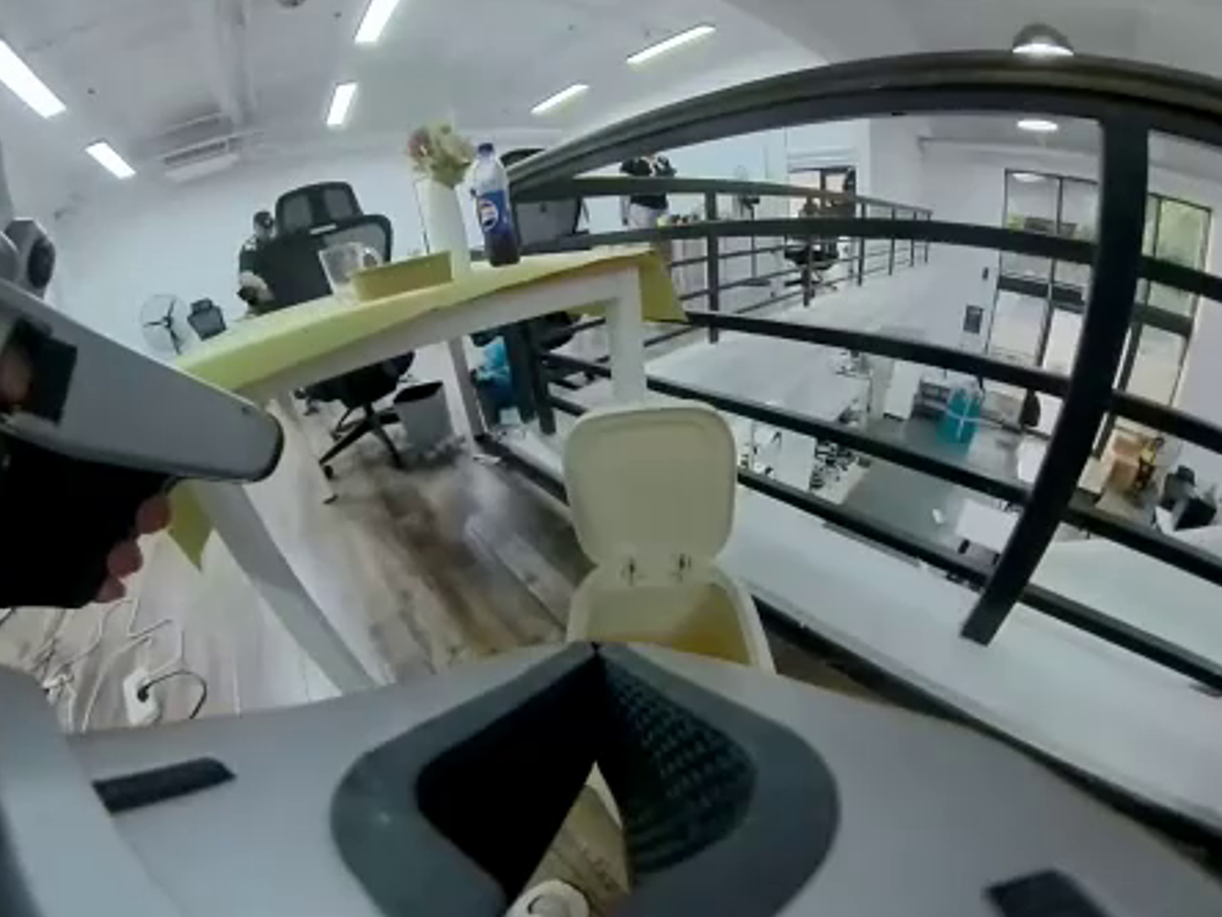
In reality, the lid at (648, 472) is 18 cm wide.
